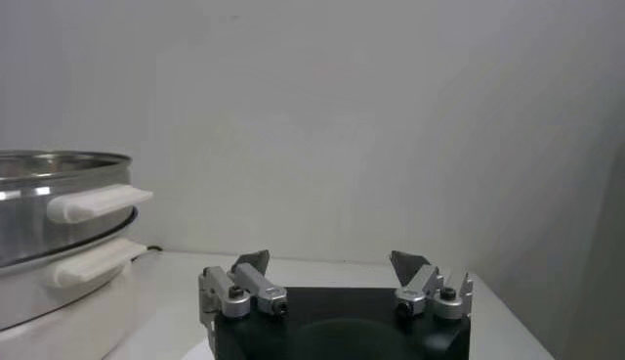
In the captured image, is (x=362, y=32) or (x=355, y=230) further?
(x=355, y=230)

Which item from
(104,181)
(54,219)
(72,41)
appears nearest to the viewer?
(54,219)

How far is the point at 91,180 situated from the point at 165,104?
34.9cm

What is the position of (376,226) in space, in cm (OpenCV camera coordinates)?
(11.9, 8.9, 63.3)

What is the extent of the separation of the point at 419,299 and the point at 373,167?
1.552 ft

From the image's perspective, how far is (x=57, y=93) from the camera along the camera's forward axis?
64.1 cm

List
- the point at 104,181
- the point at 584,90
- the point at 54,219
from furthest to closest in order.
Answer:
1. the point at 584,90
2. the point at 104,181
3. the point at 54,219

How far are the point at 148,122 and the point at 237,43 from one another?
0.778 feet

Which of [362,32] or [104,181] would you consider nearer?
[104,181]

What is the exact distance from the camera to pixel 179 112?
2.051 ft

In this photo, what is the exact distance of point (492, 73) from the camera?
56.3 cm

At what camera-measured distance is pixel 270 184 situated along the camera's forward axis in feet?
2.082

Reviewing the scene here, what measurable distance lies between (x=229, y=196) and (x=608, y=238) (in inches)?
28.96

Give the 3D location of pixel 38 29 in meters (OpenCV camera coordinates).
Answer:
(-0.545, -0.297, 0.624)

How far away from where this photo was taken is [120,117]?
2.091ft

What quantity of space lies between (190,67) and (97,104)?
21.2 cm

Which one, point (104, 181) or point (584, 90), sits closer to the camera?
point (104, 181)

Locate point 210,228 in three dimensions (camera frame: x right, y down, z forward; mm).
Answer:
(-219, 97, 662)

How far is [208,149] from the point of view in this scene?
2.076 feet

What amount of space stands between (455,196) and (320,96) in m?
0.318

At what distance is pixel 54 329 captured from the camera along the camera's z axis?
29.5cm

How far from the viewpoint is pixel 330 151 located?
0.613 meters

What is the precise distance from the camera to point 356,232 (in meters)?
0.639
